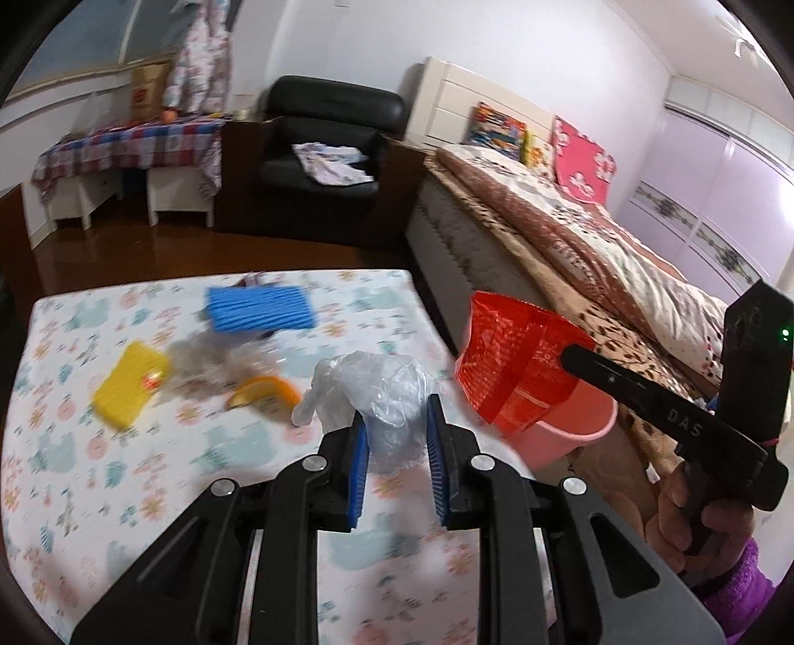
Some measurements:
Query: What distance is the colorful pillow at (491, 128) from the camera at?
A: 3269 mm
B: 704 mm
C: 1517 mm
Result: C
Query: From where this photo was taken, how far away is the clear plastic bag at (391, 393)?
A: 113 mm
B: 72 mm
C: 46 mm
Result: A
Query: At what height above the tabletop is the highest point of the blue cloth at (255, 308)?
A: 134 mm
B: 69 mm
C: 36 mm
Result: B
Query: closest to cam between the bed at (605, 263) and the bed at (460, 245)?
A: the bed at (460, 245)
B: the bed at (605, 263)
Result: B
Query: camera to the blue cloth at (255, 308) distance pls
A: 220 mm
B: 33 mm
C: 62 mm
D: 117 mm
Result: A
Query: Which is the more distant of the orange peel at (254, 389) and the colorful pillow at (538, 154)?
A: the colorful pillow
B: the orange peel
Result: A
